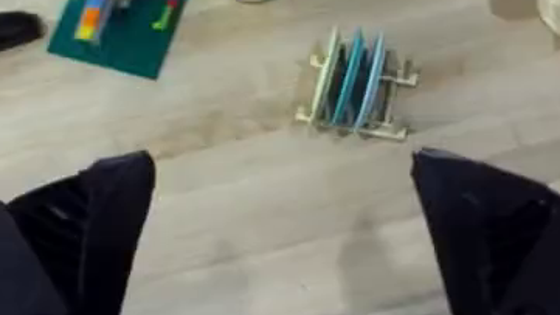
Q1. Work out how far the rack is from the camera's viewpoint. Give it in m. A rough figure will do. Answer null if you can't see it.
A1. about 0.60 metres

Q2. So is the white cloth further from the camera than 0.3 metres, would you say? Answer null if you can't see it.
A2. null

